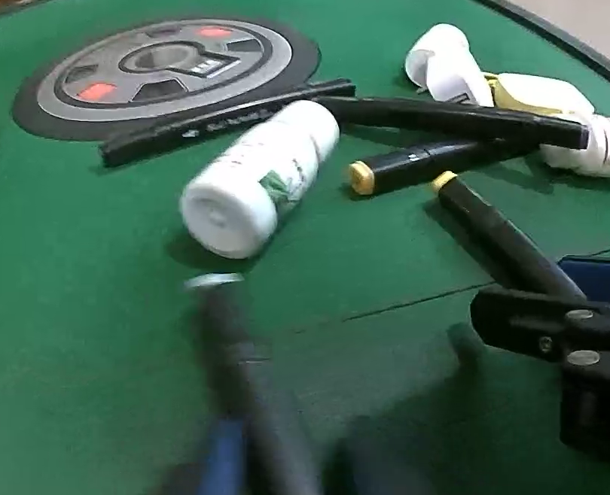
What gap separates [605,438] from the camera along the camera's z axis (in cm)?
6.7

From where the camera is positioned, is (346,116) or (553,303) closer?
(553,303)

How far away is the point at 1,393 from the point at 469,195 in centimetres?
19.6

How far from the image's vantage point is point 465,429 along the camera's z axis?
12.7 cm

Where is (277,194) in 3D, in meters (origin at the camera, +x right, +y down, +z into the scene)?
(-0.010, -0.019, 0.162)

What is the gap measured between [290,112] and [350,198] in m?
0.046

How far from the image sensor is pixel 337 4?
0.434 metres

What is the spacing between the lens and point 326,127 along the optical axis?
19.5 cm

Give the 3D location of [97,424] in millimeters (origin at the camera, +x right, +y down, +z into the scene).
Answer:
(-63, 53, 123)

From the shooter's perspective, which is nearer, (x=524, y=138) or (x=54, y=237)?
(x=54, y=237)

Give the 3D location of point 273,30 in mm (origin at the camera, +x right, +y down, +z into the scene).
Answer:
(-25, -186, 363)

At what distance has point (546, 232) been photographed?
194 millimetres

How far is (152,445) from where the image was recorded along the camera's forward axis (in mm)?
120

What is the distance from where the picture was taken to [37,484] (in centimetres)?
10.7

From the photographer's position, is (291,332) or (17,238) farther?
(17,238)

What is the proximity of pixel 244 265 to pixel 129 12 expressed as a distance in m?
0.409

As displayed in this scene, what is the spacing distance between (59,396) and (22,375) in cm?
1.9

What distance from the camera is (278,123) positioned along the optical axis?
7.29 inches

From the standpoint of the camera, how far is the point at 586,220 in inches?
7.98

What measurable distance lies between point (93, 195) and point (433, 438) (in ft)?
0.582

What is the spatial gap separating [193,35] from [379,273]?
288mm

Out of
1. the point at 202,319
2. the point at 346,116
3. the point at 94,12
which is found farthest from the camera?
the point at 94,12

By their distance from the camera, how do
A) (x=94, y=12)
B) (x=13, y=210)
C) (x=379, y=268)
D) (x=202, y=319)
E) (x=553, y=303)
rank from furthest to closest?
(x=94, y=12) > (x=13, y=210) > (x=379, y=268) > (x=202, y=319) > (x=553, y=303)
